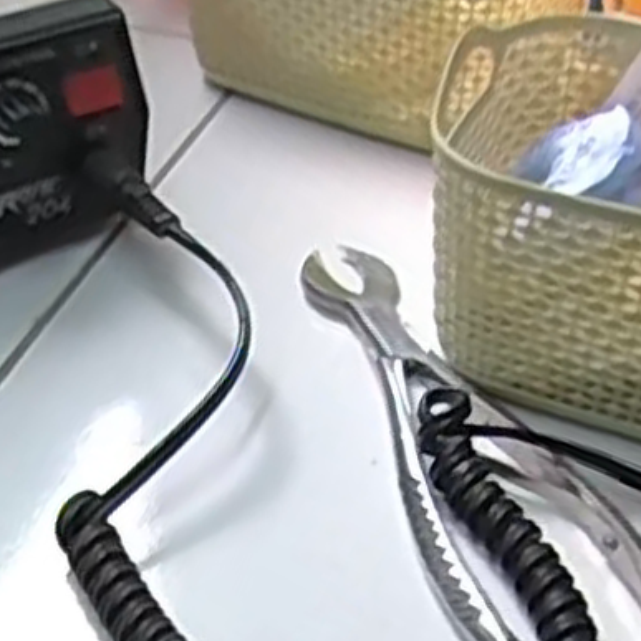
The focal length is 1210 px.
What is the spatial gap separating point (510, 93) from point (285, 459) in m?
0.149

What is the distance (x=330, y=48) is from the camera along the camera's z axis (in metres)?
0.500

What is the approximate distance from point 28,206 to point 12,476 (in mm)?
115

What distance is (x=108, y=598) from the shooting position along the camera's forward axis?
0.309 meters

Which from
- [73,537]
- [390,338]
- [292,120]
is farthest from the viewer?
[292,120]

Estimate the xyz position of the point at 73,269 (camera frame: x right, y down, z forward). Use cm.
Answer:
(-8.9, -1.8, 44.0)

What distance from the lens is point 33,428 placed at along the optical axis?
1.251 feet

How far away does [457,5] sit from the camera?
465mm

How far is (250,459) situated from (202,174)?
15.0 cm

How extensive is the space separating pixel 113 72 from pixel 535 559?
0.737ft

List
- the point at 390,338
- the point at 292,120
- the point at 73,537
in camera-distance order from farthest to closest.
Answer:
the point at 292,120 → the point at 390,338 → the point at 73,537

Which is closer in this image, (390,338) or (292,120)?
(390,338)

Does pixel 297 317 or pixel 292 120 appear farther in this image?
pixel 292 120

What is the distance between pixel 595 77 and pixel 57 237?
7.75 inches

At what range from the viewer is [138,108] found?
0.444 metres

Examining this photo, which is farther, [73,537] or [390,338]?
[390,338]

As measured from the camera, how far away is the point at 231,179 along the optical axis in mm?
490

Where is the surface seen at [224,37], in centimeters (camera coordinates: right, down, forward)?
(-4.1, -11.8, 53.4)

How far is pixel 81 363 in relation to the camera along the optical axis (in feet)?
1.342

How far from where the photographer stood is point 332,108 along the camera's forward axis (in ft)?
1.713

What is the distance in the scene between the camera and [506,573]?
324 millimetres

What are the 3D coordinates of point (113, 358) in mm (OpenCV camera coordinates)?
(-70, 13, 410)

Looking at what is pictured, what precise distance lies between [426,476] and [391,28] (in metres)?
0.204
